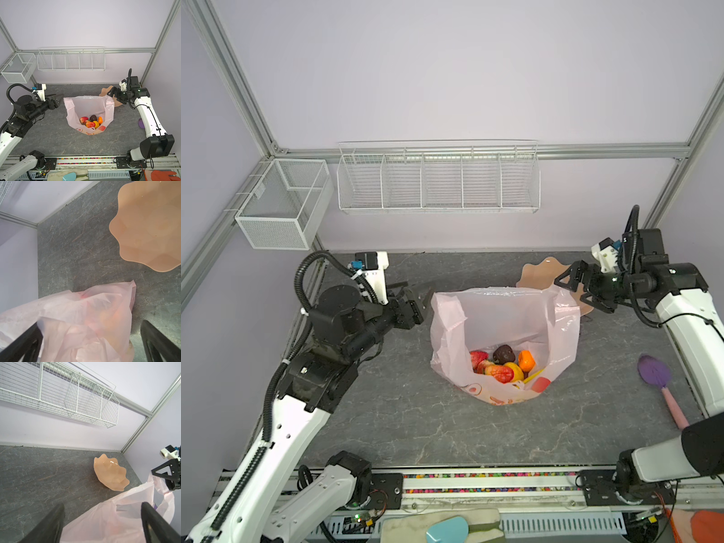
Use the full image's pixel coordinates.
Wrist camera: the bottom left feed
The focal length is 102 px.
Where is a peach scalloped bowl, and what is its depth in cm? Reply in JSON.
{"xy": [109, 474], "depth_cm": 66.9}
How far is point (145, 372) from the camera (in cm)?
56.7
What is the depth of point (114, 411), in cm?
64.0
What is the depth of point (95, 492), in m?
0.545
